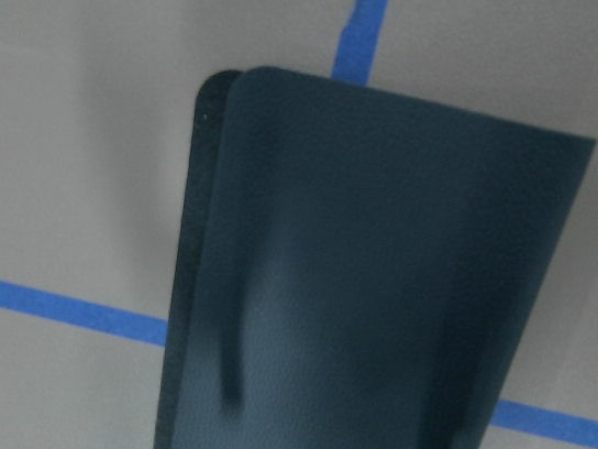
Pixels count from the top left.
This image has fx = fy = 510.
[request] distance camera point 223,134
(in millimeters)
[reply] 141
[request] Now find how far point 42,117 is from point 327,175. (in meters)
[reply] 0.088
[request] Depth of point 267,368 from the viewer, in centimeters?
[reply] 15.9
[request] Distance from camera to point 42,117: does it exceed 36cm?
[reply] nope
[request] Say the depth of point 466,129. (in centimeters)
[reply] 13.2
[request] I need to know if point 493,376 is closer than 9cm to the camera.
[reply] nope
